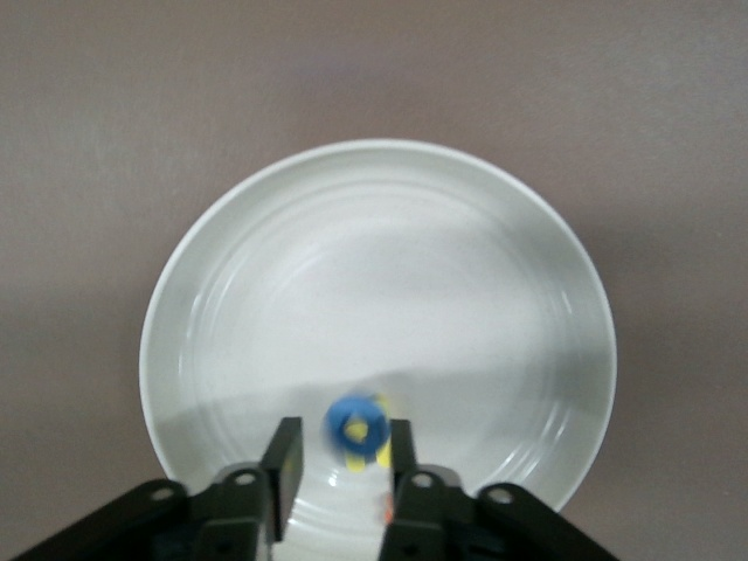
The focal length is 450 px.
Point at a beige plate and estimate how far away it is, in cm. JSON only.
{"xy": [375, 258], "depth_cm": 20.0}
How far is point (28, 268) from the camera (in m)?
0.202
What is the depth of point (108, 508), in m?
0.105
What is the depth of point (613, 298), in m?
0.211
